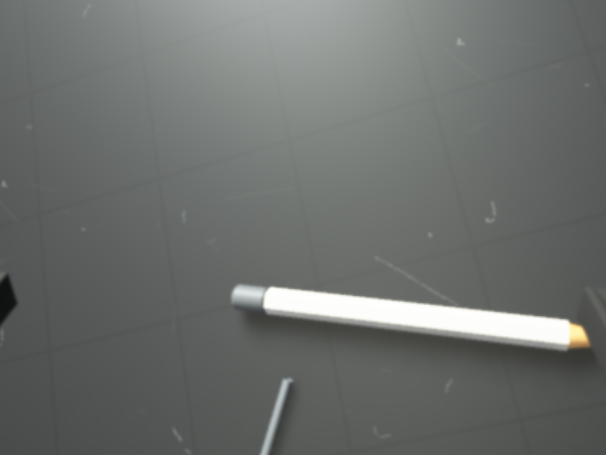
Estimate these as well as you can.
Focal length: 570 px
**Question:** Tell me if the pencil near (412, 318) is beyond 300 millimeters from the camera. (Y/N)
**Answer:** N

**Question:** how far away is the spot at (305, 102) from the camera in this shot
Answer in mm.
**Answer:** 218

**Question:** What is the distance between the camera and the spot at (275, 239) (mm)?
**Answer:** 214

**Question:** How far does the camera sit from the spot at (39, 69) (mm)?
**Answer:** 260

**Question:** Range to the spot at (96, 438) (mm)?
**Answer:** 225

**Question:** Find the distance between the spot at (305, 102) and the pencil near (412, 318). Answer in mm.
**Answer:** 91

**Question:** Tell me the distance between the spot at (96, 438) and the spot at (292, 90). Answer in mm.
**Answer:** 149

**Question:** Compute the norm of the vector from the spot at (495, 53) to the spot at (283, 193). Answer in mm.
**Answer:** 93

